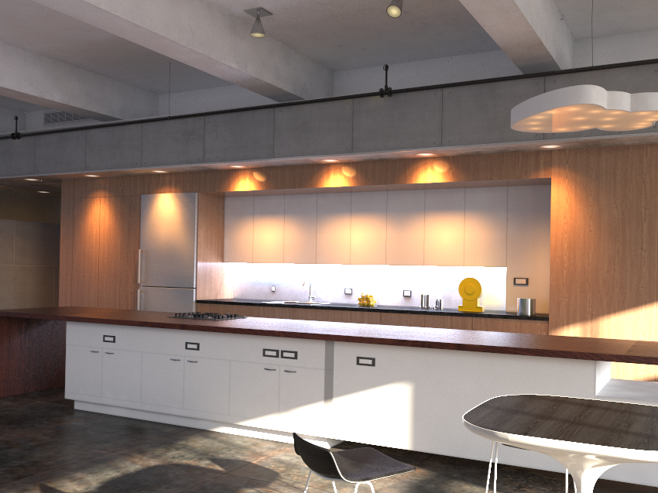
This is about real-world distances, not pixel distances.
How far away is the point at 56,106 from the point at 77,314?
3.13m

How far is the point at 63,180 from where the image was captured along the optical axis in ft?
33.4

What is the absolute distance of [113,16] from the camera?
18.3 ft

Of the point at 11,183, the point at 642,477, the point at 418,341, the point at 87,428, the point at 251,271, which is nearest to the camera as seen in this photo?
the point at 642,477

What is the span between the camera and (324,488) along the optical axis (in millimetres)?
4577

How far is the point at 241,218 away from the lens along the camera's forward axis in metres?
9.29

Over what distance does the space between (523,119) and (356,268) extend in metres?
3.85

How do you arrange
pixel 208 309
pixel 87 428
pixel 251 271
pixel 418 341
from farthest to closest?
1. pixel 251 271
2. pixel 208 309
3. pixel 87 428
4. pixel 418 341

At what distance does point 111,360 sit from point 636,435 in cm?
547

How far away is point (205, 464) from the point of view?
16.7 ft

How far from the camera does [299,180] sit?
824cm

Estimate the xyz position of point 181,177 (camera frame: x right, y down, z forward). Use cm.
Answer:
(-194, -91, 911)

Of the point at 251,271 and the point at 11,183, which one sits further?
the point at 11,183

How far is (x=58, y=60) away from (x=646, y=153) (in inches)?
268

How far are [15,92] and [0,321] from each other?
268 centimetres

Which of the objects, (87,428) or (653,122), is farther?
(87,428)

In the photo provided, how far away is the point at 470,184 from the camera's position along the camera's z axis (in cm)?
751

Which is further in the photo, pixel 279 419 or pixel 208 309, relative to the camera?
pixel 208 309

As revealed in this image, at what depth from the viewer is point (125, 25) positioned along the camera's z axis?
5.76 metres

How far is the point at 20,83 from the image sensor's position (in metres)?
8.09

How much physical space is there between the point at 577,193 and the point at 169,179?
5.24 meters

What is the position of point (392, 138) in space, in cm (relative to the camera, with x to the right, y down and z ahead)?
(66, -112, 713)

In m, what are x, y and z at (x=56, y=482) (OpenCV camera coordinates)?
(-1.84, 1.60, 4.63)
